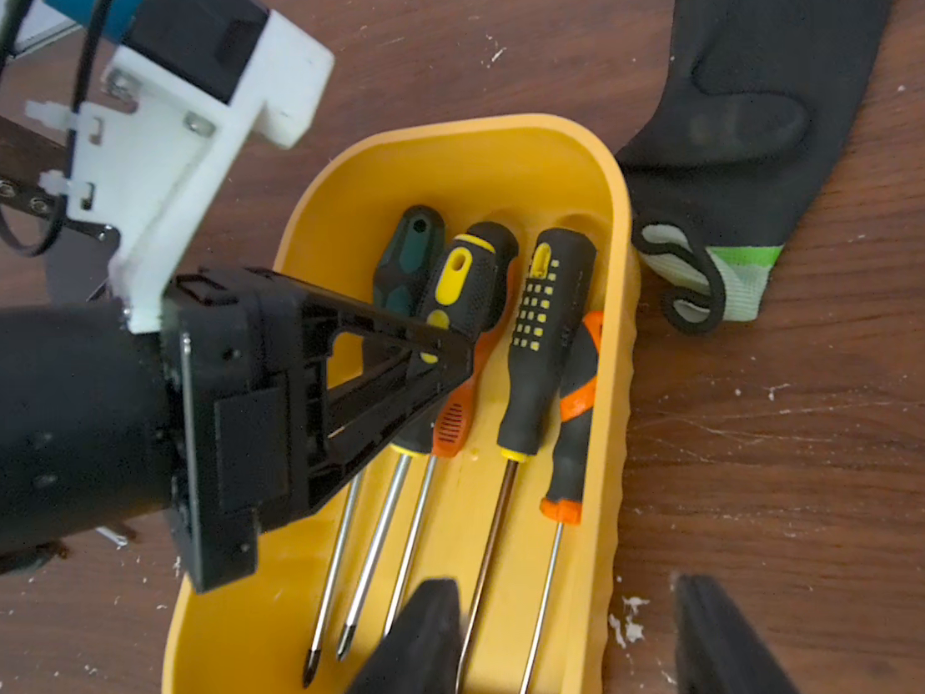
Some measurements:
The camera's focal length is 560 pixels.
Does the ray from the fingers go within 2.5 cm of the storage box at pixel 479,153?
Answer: no
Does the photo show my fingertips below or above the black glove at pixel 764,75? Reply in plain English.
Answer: The fingertips appear below the black glove at pixel 764,75 in the photo.
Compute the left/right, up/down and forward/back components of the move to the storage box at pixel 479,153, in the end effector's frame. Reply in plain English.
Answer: In the tool frame, the offset from the fingertips to the storage box at pixel 479,153 is 3.4 cm to the left, 2.9 cm up and 18.2 cm forward.
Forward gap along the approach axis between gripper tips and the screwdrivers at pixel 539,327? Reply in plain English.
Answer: Roughly 14.5 cm.
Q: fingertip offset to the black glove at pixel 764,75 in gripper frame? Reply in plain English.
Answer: Should be 9.3 cm to the right, 5.7 cm up and 20.4 cm forward.
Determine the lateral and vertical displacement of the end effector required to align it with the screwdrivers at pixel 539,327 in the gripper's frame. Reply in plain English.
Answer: Aligning the claw with the screwdrivers at pixel 539,327 in the gripper's own frame takes 0.7 cm to the left and 3.1 cm down.
